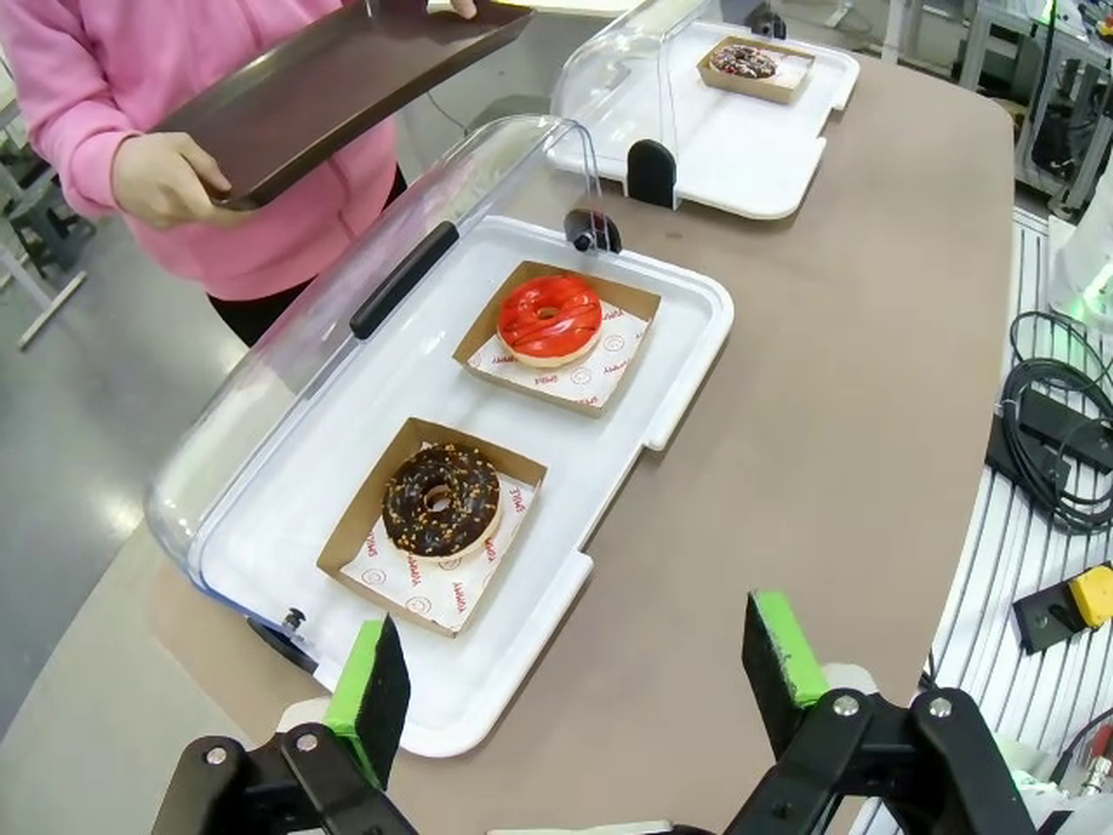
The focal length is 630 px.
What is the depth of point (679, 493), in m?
0.47
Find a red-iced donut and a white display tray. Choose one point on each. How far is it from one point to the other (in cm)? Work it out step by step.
Red-iced donut: at (550, 320), depth ≈ 53.1 cm
White display tray: at (261, 540), depth ≈ 49.6 cm
Difference in the image plane ≈ 31.2 cm
Depth difference = 53.1 − 49.6 = 3.5 cm
Distance = √(difference in the image plane² + depth difference²) = √(31.2² + 3.5²) = 31.4 cm
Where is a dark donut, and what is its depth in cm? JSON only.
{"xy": [446, 470], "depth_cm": 47.1}
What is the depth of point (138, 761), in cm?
120.2
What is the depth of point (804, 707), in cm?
9.4
